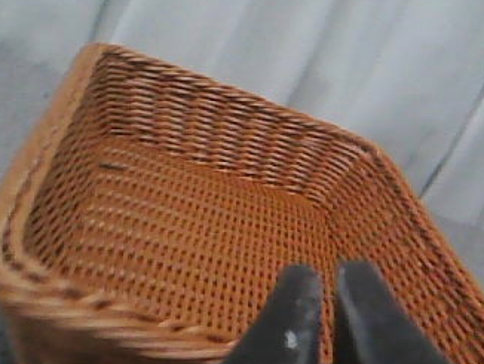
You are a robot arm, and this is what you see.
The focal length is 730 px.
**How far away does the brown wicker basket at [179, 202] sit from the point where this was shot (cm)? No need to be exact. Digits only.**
48

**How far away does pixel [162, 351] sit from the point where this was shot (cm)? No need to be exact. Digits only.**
25

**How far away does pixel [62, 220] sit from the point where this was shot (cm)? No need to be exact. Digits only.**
37

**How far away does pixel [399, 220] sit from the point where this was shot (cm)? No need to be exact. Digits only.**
48

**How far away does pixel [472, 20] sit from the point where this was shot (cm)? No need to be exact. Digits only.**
65

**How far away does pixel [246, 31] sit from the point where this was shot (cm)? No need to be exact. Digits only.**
65

